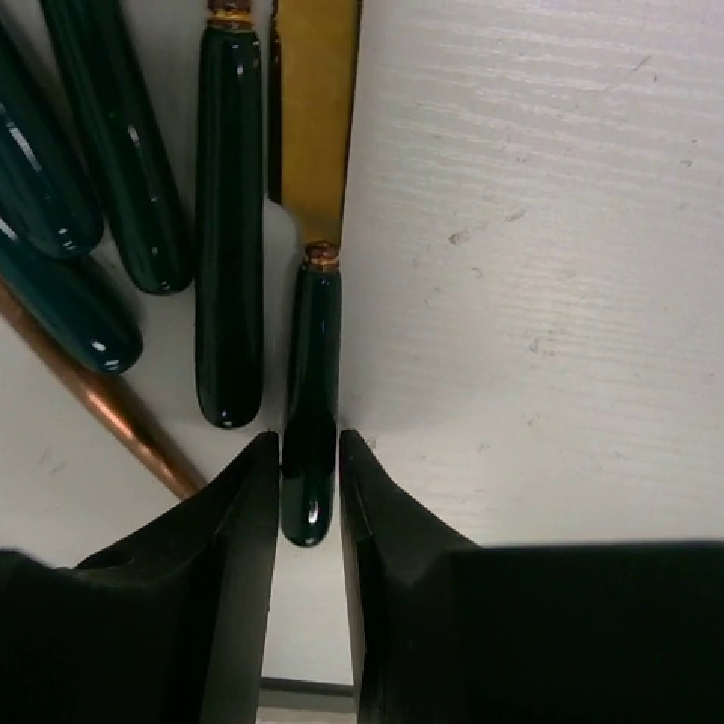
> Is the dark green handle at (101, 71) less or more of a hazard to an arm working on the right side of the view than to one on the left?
Less
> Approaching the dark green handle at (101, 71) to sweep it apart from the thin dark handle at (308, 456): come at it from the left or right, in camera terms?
Right
